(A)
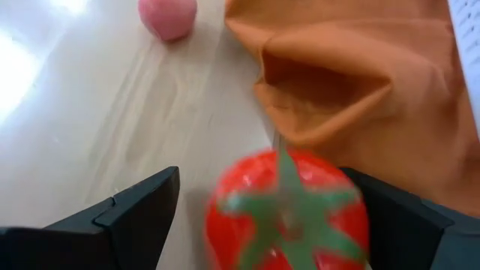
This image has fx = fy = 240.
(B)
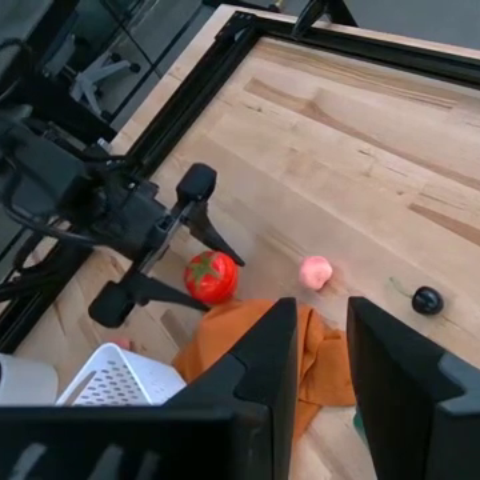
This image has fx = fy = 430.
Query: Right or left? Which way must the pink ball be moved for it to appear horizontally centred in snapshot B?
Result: left
